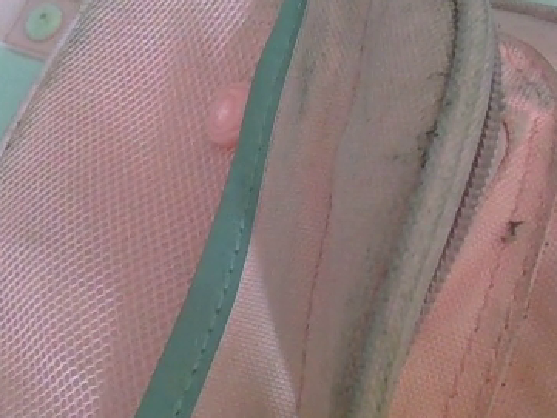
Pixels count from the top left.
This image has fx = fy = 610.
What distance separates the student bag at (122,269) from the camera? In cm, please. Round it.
around 15 centimeters
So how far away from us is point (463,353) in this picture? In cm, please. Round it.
around 10 centimeters
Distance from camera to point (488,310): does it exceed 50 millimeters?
yes
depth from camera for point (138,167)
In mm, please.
around 156 millimeters
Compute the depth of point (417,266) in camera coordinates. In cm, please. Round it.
around 8 centimeters
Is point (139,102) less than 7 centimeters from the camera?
no
